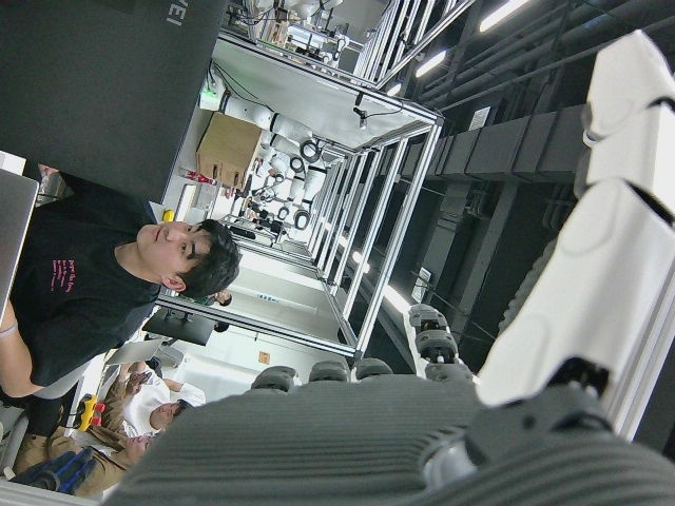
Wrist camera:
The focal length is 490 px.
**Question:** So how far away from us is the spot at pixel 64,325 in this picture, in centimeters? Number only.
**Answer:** 101.5

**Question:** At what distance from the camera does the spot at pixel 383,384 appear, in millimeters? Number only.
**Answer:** 102

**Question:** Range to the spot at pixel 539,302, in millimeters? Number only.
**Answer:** 82

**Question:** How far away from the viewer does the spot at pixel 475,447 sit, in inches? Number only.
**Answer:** 3.0

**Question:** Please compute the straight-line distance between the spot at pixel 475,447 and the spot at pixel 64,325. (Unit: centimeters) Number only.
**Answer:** 111.5

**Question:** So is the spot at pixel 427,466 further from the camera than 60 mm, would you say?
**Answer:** Yes.

